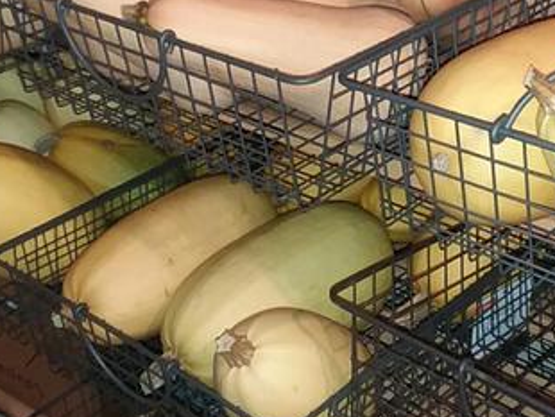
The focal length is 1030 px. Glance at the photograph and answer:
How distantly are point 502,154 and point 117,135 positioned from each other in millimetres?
645

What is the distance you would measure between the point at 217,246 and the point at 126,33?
11.9 inches

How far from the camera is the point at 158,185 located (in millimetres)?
1144

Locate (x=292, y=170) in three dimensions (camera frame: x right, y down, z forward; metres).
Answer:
(0.01, -0.03, 0.74)

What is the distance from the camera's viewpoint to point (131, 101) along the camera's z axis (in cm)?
82

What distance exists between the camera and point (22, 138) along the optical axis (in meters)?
1.17

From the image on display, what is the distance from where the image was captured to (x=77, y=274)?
100cm

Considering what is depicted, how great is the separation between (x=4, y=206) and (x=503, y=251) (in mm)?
558

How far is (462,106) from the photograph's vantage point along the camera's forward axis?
640 mm

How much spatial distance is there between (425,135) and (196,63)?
20 centimetres

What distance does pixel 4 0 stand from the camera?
985mm

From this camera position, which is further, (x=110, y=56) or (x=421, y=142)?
(x=110, y=56)

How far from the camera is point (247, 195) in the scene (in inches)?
42.0

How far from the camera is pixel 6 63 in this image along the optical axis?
1.13 metres

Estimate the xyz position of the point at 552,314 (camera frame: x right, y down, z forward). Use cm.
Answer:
(25, 10, 95)

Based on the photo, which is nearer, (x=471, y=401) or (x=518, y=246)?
(x=518, y=246)

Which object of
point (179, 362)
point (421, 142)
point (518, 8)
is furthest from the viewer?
point (179, 362)

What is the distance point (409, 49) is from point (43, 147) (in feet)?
1.90

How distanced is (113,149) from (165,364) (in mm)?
334

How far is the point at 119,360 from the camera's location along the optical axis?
1036 mm

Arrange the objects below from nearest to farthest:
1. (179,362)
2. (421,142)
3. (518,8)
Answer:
1. (421,142)
2. (518,8)
3. (179,362)

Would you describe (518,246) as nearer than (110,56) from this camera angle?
Yes

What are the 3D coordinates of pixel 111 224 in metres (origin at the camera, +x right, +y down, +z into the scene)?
(-0.17, 0.02, 1.10)
